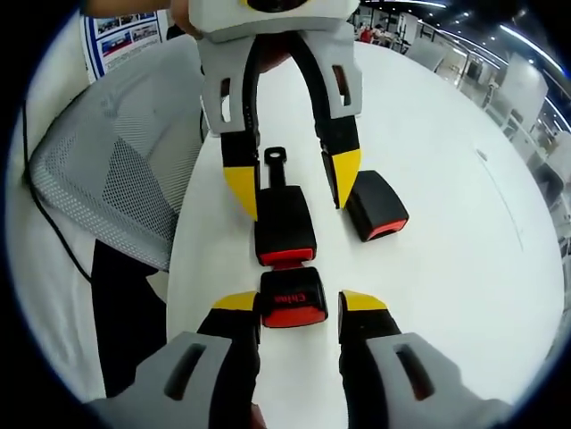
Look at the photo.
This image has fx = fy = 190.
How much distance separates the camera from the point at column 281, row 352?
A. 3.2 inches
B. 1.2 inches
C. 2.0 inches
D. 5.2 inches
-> D. 5.2 inches
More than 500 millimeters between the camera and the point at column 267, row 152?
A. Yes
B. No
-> B. No
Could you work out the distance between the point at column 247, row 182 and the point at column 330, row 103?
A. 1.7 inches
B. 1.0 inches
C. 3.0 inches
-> C. 3.0 inches
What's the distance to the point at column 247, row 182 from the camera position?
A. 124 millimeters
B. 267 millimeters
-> A. 124 millimeters
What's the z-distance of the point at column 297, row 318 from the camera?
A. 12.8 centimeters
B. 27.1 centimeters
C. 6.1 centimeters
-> A. 12.8 centimeters
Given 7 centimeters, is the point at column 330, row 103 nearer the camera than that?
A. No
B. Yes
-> A. No
